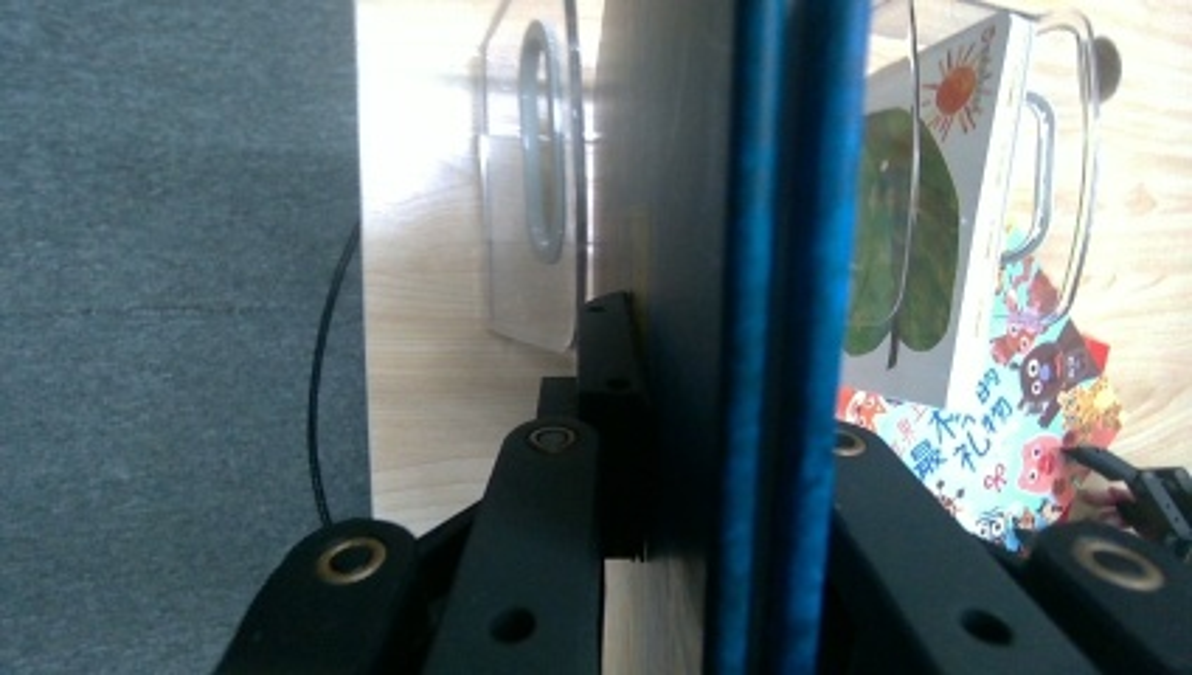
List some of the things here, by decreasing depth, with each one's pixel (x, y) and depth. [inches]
colorful picture book: [999, 465]; 17.7 in
white picture book: [920, 293]; 11.6 in

